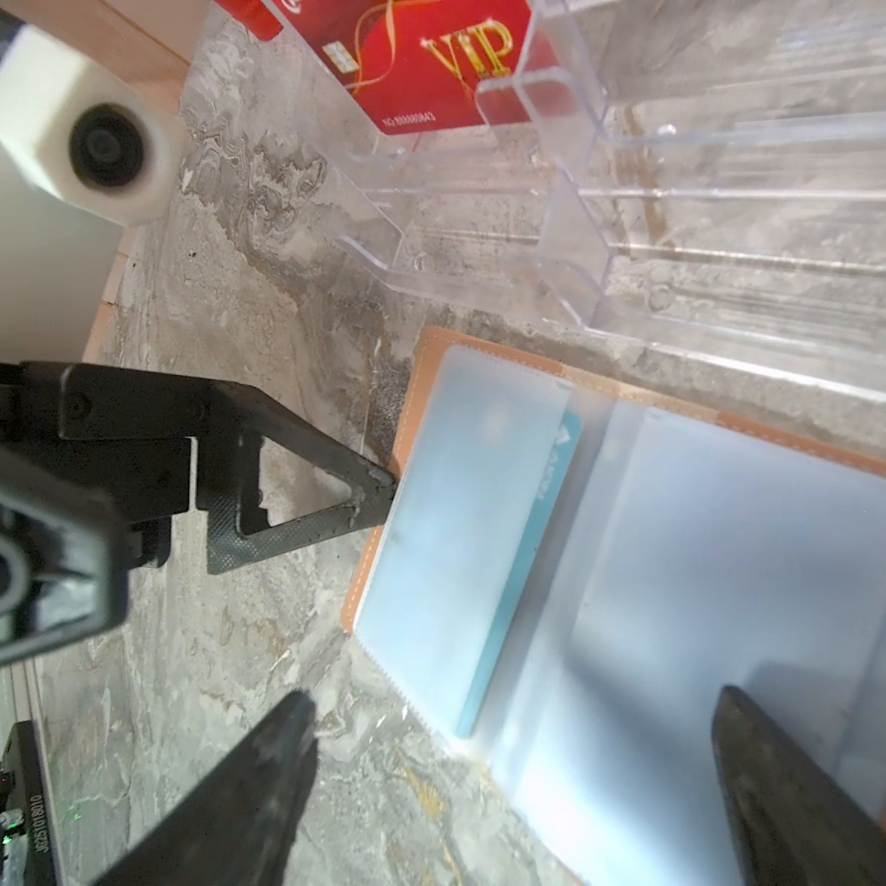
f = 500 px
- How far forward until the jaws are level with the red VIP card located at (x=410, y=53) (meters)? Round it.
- Ignoring sideways offset, the red VIP card located at (x=410, y=53) is ahead of the fingertips along the tool axis by 0.10 m.
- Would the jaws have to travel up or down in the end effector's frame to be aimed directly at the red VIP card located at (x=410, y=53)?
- To aim directly at the red VIP card located at (x=410, y=53), the end effector must shift, in its own frame, up.
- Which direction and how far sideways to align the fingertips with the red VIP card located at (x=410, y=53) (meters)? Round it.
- Compared with the fingertips, the red VIP card located at (x=410, y=53) sits off to the side by 0.03 m left.
